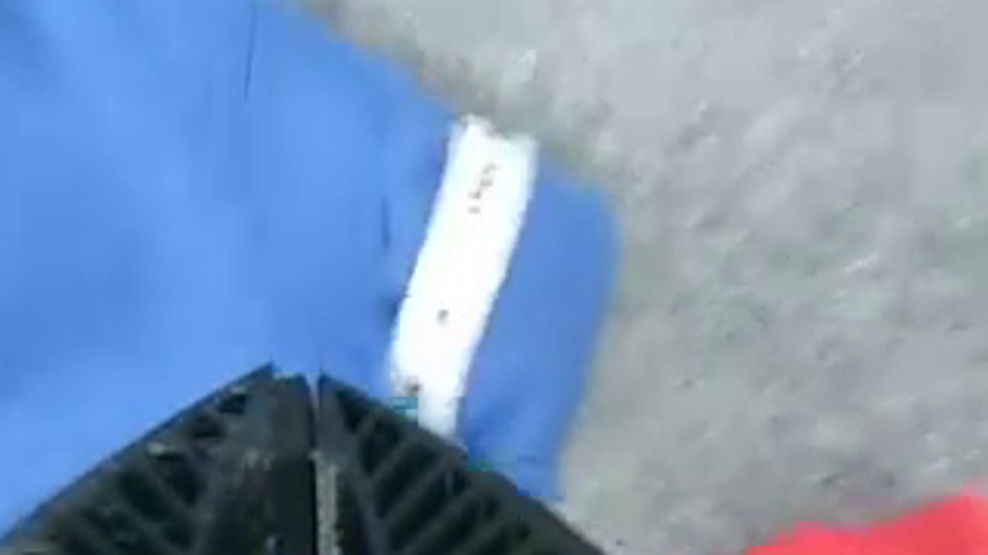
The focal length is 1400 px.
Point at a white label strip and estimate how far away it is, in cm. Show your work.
Location: (456, 265)
Edges: (415, 262), (498, 287)
Size in the image = sqrt((498 - 415)**2 + (287 - 262)**2) = 87 px
Actual size ~ 1.4 cm
Depth = focal length * actual size / size in the image = 1400 * 1.4 / 87 = 22.5 cm
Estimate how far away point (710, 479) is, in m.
0.239
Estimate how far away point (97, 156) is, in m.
0.202
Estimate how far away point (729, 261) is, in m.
0.232
